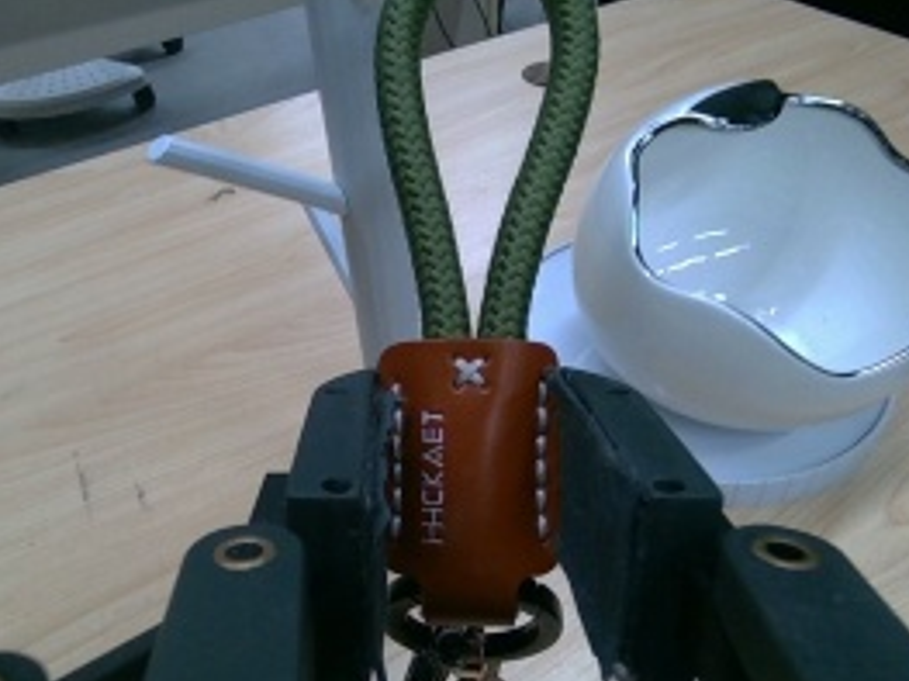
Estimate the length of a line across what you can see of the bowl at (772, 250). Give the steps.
Actual span ~ 12.0 cm
Opposite edges: (623, 146), (906, 379)
Span in pixels = sqrt((906 - 623)**2 + (379 - 146)**2) = 367 px
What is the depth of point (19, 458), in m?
0.322
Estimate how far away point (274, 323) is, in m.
0.375
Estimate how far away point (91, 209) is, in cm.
46.4
